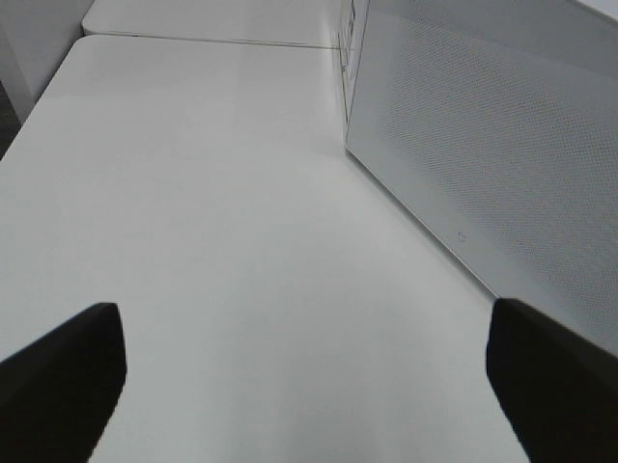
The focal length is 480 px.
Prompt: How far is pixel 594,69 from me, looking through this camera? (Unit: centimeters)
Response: Approximately 26.8 cm

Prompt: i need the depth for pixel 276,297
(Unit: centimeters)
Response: Approximately 39.2 cm

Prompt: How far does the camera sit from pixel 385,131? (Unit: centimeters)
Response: Approximately 45.8 cm

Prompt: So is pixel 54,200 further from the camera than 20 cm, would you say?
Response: Yes

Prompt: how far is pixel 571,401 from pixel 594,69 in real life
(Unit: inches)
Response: Approximately 9.4 in

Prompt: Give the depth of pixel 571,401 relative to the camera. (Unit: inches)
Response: Approximately 3.5 in

